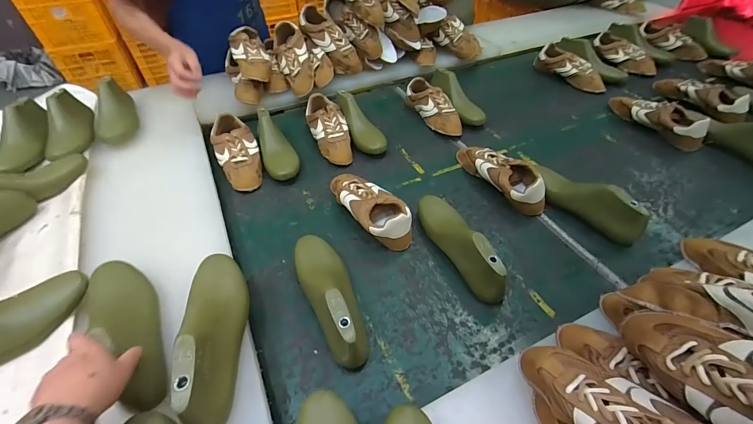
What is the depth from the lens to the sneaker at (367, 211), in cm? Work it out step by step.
Edge pixels: (332, 178), (411, 241)
Real span parallel to the image plane ≈ 20.3 cm
Apparent span = √((411 − 332)² + (241 − 178)²) = 101 px
Focal length ≈ 340 px
Distance = focal length × real span ÷ apparent span = 340 × 20.3 ÷ 101 = 68.3 cm
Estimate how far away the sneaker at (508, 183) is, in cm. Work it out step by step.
Edge pixels: (460, 149), (542, 212)
Real span parallel to the image plane ≈ 23.0 cm
Apparent span = √((542 − 460)² + (212 − 149)²) = 103 px
Distance = focal length × real span ÷ apparent span = 340 × 23.0 ÷ 103 = 75.9 cm
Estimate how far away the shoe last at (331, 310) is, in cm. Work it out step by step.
Edge pixels: (304, 235), (362, 365)
Real span parallel to the image plane ≈ 22.7 cm
Apparent span = √((362 − 304)² + (365 − 235)²) = 142 px
Distance = focal length × real span ÷ apparent span = 340 × 22.7 ÷ 142 = 54.4 cm
